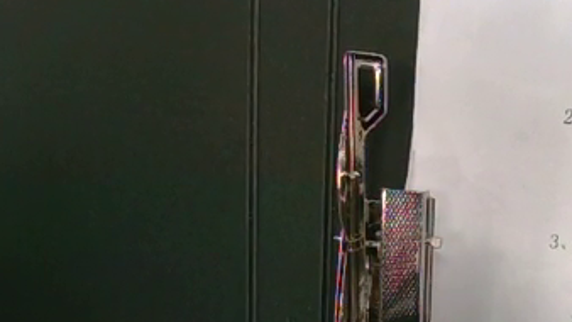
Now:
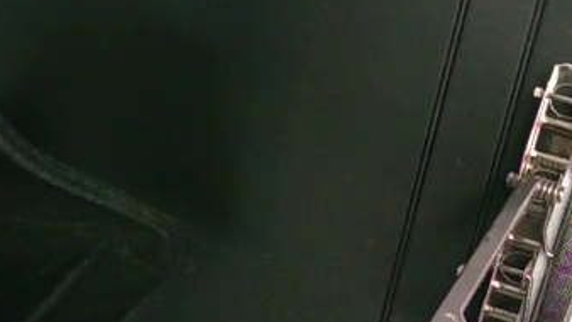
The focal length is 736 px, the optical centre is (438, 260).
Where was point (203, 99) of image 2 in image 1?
[33, 291]
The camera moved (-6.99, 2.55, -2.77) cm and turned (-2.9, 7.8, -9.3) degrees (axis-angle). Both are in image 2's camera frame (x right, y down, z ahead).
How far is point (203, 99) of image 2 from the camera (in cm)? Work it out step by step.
Same point in image 1: (33, 291)
Lens distortion: small
Without the rotation = (33, 291) rotated by (2.9, -7.8, 9.3) degrees = (-106, 174)
Disparity in x = -106 - 203 = -309 px
Pixels from centre = -106 - 438 = -544 px
Depth = (focal length * move right - pixels from centre * move ahead) / disparity = (736 * (-6.99) - (-544) * (-2.77)) / (-309) = (-5144.64 - 1506.88) / (-309) = -6651.52 / (-309) = 21.5 cm
